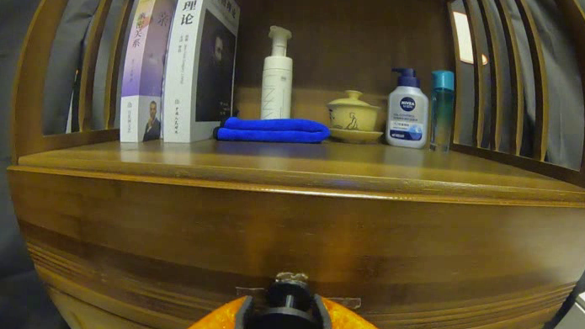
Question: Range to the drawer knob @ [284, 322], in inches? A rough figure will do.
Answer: Estimated at 4in.

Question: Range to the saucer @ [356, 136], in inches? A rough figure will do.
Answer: Estimated at 14in.

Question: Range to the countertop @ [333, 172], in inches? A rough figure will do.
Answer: Estimated at 6in.

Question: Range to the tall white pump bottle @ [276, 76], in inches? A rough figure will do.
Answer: Estimated at 14in.

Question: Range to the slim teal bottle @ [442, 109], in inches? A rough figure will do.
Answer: Estimated at 14in.

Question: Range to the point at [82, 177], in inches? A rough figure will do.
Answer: Estimated at 6in.

